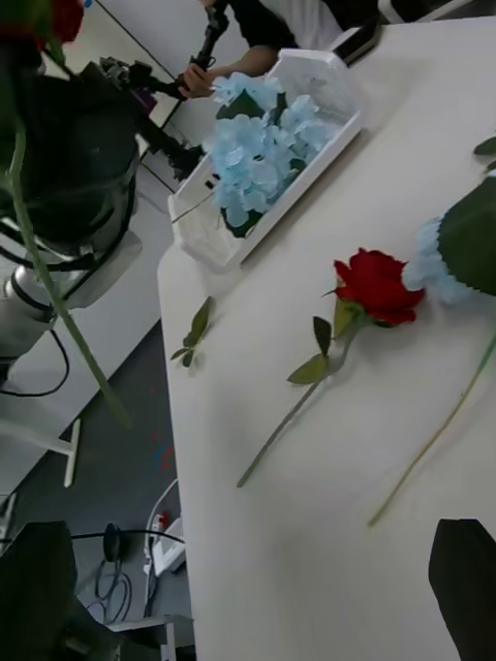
Which sits closer to the camera, the spot at pixel <416, 207> or the spot at pixel <92, 593>, in this frame? Answer in a sentence. -> Of the spot at pixel <416, 207> and the spot at pixel <92, 593>, the camera is closer to the spot at pixel <416, 207>.
Which sits closer to the camera, the spot at pixel <328, 240> or the spot at pixel <235, 527>, in this frame? Answer in a sentence. -> Of the spot at pixel <328, 240> and the spot at pixel <235, 527>, the camera is closer to the spot at pixel <235, 527>.
Which sits closer to the camera, the spot at pixel <399, 131> or the spot at pixel <85, 592>, in this frame? Answer in a sentence. -> Of the spot at pixel <399, 131> and the spot at pixel <85, 592>, the camera is closer to the spot at pixel <399, 131>.
How far is the spot at pixel <101, 511> from where the picture was taken (cm)? Answer in a sentence. -> Along the camera's viewing axis, the spot at pixel <101, 511> is 227.5 centimetres out.
